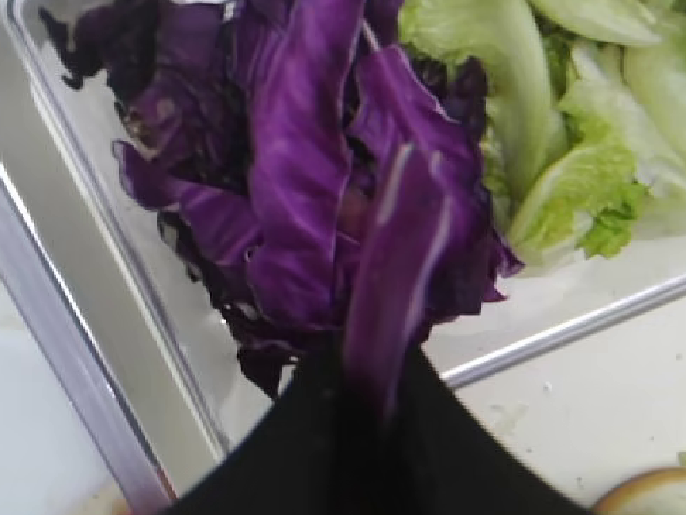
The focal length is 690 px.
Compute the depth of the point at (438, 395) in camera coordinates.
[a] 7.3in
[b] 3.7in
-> b
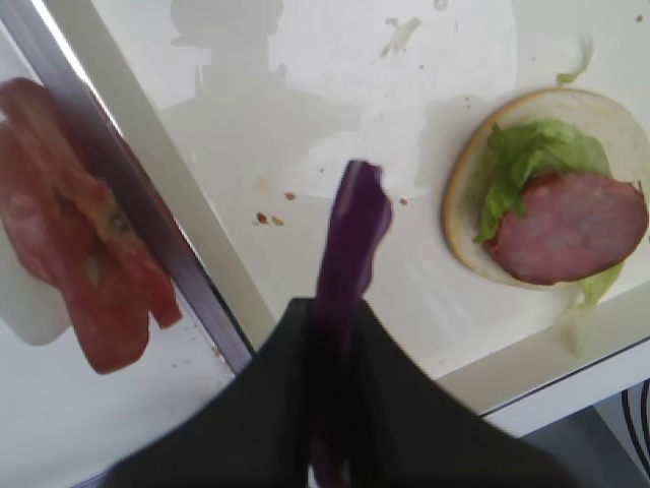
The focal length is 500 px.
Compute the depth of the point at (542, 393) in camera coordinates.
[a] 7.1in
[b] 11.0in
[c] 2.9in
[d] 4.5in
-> b
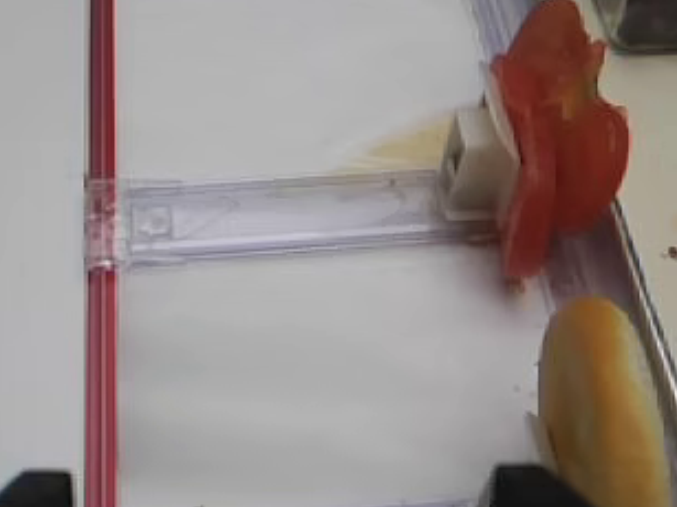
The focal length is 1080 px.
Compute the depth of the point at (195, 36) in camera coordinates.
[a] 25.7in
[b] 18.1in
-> b
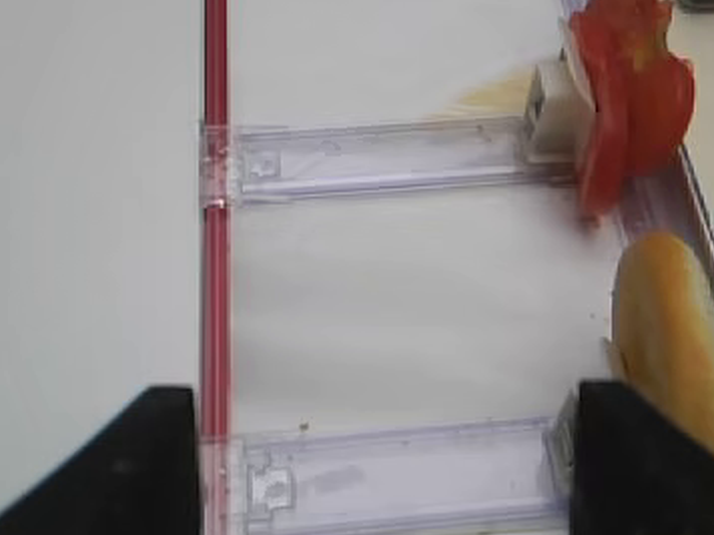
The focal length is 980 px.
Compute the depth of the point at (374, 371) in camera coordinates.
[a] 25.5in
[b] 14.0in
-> b
